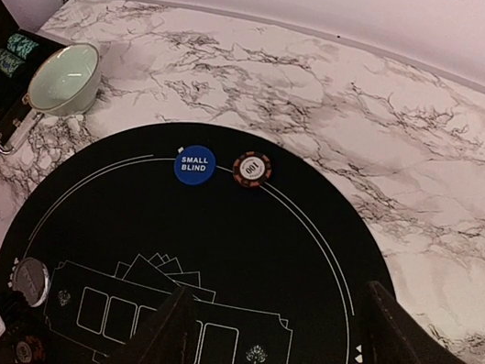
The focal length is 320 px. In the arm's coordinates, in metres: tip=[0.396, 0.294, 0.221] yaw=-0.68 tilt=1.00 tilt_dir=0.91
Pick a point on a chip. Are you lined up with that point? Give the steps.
Chip: pixel (252, 167)
Where the gripper would land, going straight down: (282, 311)
Gap right in the picture: about -0.029 m
Gap up in the picture: about 0.146 m
Picture right, in the arm's axes = (cos(yaw), sin(yaw)) = (cos(-0.68), sin(-0.68)) = (0.778, -0.629)
Picture up, in the arm's axes = (-sin(yaw), cos(yaw)) = (0.629, 0.778)
Move = gap right * picture right + gap up * picture up = -0.029 * (0.778, -0.629) + 0.146 * (0.629, 0.778) = (0.069, 0.132) m
New position = tip + move = (0.396, 0.294) + (0.069, 0.132) = (0.465, 0.426) m
Length of the move = sqrt(0.069^2 + 0.132^2) = 0.149 m
Lined up (within 0.02 m)? 0.149 >= 0.02, so no
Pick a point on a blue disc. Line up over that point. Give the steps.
Blue disc: pixel (195, 164)
Where the gripper would land, going straight down: (282, 311)
Gap right in the picture: about -0.095 m
Gap up in the picture: about 0.156 m
Picture right, in the arm's axes = (cos(yaw), sin(yaw)) = (cos(-0.68), sin(-0.68)) = (0.778, -0.629)
Picture up, in the arm's axes = (-sin(yaw), cos(yaw)) = (0.629, 0.778)
Move = gap right * picture right + gap up * picture up = -0.095 * (0.778, -0.629) + 0.156 * (0.629, 0.778) = (0.024, 0.181) m
New position = tip + move = (0.396, 0.294) + (0.024, 0.181) = (0.420, 0.475) m
Length of the move = sqrt(0.024^2 + 0.181^2) = 0.183 m
Already lined up (within 0.02 m)? 0.183 >= 0.02, so no
